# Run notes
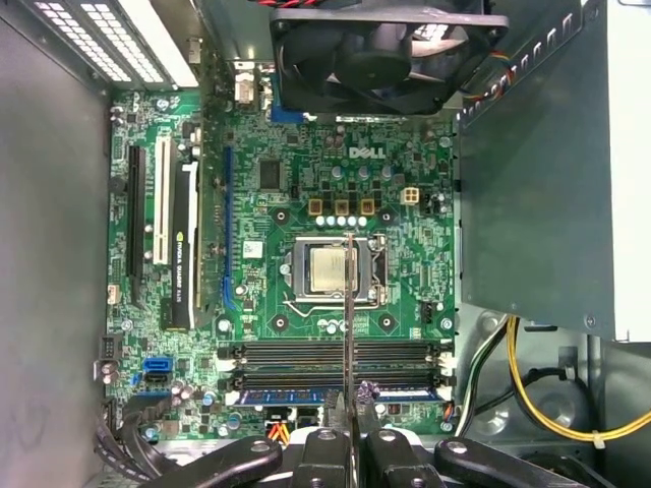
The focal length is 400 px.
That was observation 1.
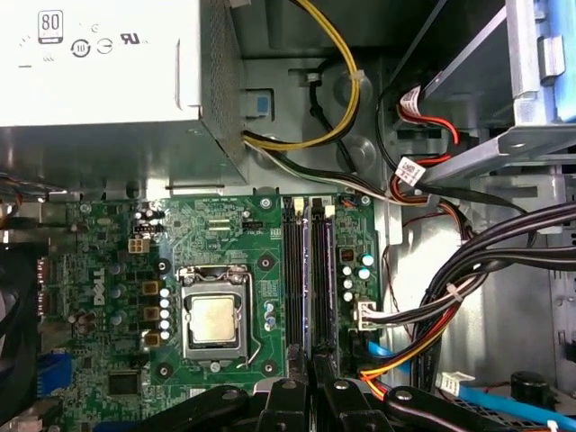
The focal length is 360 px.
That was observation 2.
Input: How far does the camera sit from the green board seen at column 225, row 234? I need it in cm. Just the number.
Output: 26.0
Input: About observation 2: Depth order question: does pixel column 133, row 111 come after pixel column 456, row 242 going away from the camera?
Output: No.
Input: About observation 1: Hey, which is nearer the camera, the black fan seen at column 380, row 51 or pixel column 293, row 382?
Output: black fan seen at column 380, row 51
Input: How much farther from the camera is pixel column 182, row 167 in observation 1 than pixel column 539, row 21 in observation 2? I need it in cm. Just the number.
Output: 9.8
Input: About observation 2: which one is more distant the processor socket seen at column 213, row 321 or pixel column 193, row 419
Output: processor socket seen at column 213, row 321
